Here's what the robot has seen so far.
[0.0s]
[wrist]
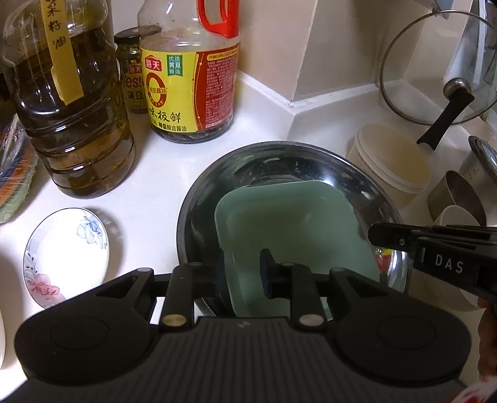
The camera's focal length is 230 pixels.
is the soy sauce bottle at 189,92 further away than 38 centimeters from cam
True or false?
false

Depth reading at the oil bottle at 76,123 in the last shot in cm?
15.1 centimeters

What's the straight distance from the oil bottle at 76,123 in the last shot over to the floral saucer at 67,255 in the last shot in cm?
12.6 centimeters

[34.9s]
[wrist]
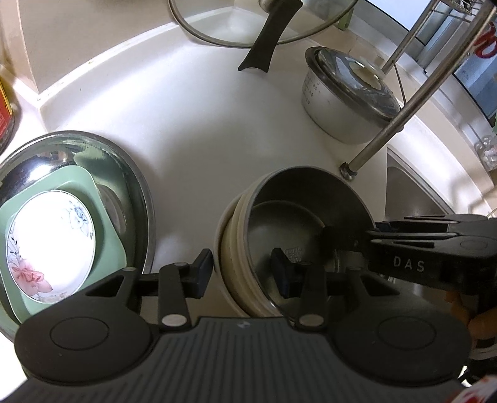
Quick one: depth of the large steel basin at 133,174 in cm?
18.9 centimeters

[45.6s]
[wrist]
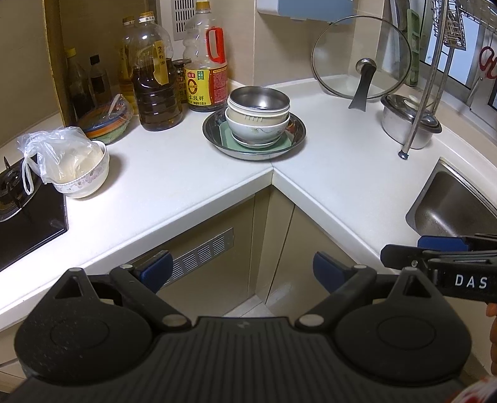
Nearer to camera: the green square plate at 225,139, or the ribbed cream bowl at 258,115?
the ribbed cream bowl

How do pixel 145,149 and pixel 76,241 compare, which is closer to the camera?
pixel 76,241

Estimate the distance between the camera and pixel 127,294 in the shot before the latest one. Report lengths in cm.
7.0 centimeters

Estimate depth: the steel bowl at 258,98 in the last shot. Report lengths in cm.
43.8 centimeters

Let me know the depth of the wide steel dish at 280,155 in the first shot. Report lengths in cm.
24.5 centimeters

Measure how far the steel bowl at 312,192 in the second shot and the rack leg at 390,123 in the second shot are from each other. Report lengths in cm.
15.7 centimeters

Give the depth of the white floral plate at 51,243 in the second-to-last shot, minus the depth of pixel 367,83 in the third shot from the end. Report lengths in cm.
-19.6 centimeters

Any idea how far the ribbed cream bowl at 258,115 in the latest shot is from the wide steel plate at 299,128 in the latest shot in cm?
13.5 centimeters

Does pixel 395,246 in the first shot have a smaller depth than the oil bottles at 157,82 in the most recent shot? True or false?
true

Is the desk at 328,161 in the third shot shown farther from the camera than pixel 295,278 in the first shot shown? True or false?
true

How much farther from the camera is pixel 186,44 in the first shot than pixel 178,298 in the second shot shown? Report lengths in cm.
10.7 centimeters

